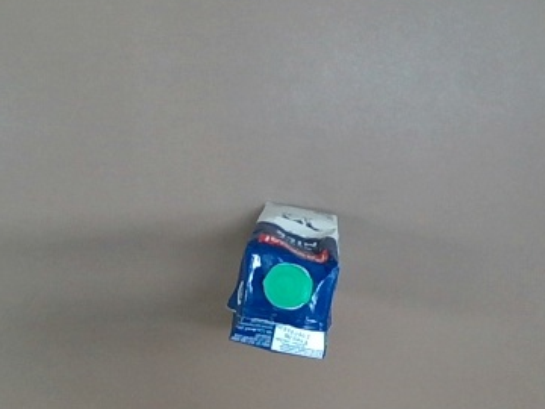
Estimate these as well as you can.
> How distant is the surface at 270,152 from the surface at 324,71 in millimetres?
98 mm
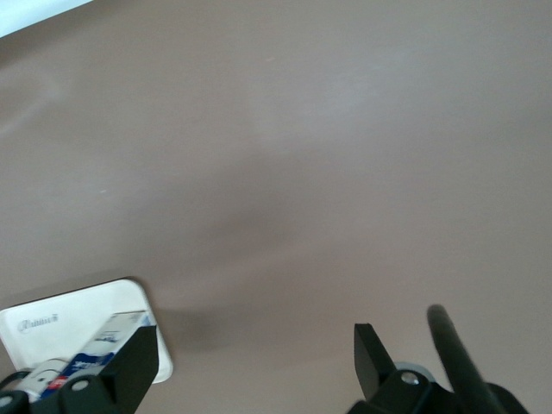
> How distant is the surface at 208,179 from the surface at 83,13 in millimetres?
319 mm
